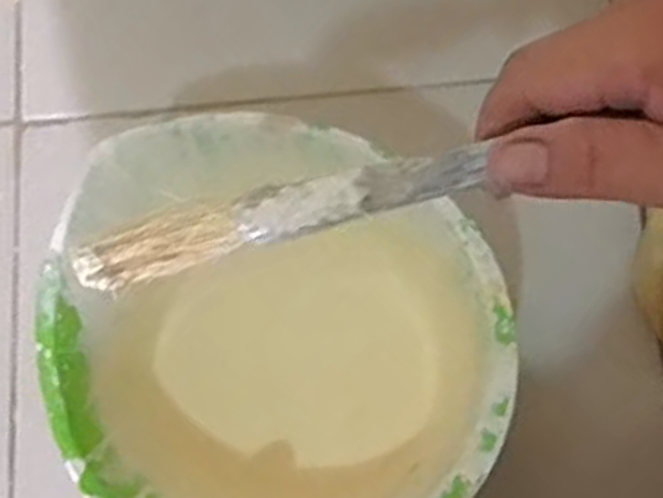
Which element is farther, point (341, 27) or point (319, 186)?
point (341, 27)

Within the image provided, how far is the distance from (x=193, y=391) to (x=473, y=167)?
0.339m

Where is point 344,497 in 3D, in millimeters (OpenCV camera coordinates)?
(8, 136, 523)

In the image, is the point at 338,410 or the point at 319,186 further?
the point at 338,410

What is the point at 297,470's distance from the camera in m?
0.540

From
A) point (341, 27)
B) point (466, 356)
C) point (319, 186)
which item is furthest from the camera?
point (341, 27)

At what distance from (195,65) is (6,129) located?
13.4 centimetres

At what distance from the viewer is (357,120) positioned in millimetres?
609

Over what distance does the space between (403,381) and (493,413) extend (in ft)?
0.316

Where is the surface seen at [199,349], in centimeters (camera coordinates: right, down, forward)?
(-7.8, 6.0, 56.9)

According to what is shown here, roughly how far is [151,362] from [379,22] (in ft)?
0.889

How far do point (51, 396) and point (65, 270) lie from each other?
63mm

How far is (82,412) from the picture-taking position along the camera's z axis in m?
0.478

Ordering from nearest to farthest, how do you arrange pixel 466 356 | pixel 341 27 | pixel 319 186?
pixel 319 186, pixel 466 356, pixel 341 27

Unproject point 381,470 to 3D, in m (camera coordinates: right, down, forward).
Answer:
(0.028, 0.122, 0.524)

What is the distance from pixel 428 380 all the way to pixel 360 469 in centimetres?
6.2

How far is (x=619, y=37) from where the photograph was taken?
243 millimetres

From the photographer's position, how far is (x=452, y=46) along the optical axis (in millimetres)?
630

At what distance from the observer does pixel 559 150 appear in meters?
0.249

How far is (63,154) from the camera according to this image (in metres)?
0.636

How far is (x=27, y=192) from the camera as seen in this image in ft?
2.082

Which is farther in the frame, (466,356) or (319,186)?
(466,356)

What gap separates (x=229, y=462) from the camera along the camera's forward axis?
546 mm
